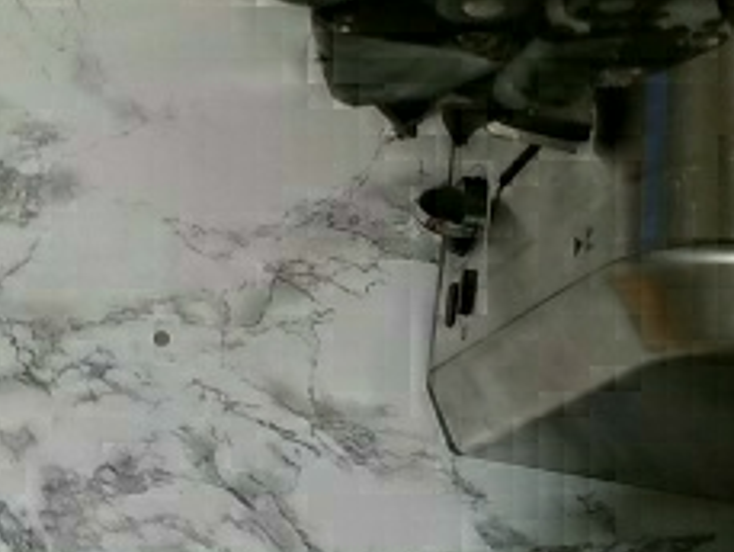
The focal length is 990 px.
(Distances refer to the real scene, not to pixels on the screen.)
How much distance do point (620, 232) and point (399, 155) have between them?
0.588ft

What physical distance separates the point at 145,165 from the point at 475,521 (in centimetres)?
18.9

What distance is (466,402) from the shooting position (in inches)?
13.33

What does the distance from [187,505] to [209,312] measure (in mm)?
74

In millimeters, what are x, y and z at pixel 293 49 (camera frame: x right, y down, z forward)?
(-31, -95, 420)

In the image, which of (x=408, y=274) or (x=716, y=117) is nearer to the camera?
(x=716, y=117)

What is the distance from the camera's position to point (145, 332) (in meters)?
0.371

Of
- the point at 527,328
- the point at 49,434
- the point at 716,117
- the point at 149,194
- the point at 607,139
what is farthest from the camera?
the point at 149,194

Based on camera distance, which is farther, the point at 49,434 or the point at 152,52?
the point at 152,52

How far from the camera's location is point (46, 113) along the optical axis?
15.21 inches

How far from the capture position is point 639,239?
9.60 inches

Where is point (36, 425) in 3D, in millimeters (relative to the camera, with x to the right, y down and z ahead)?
(-120, 54, 350)

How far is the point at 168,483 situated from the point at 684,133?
0.214m

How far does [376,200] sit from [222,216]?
64 millimetres

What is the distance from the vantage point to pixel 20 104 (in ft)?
1.264

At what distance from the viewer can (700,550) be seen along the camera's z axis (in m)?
0.399

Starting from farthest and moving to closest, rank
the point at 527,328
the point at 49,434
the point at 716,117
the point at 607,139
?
the point at 49,434
the point at 527,328
the point at 607,139
the point at 716,117

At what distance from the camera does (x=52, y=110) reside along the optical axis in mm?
387

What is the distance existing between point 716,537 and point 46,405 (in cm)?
26.3

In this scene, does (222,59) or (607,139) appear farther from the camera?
(222,59)

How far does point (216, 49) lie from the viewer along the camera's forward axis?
41.1 centimetres

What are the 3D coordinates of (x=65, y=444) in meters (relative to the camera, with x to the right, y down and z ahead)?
(-0.110, 0.061, 0.350)

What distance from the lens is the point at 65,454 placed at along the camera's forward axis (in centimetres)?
34.9
